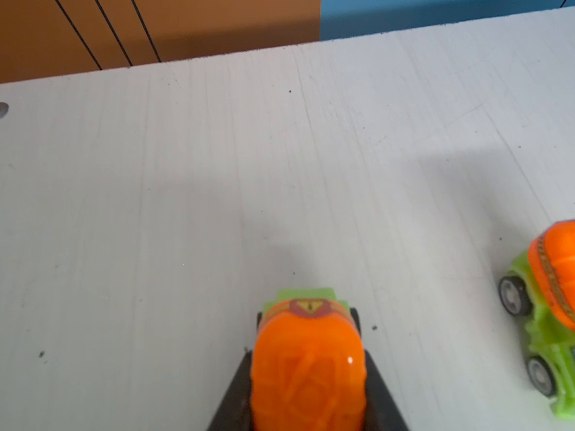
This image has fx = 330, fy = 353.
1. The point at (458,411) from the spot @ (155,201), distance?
Approximately 134 mm.
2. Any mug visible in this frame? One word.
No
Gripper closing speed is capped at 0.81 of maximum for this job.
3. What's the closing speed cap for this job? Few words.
0.81 of maximum
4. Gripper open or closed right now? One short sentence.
It looks closed around the orange-topped object at the bottom.
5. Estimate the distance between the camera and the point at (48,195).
Approximately 149 mm.
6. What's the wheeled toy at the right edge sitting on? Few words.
A white wood-look surface
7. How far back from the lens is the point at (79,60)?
Approximately 394 mm.
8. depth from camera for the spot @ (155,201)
Approximately 144 mm.
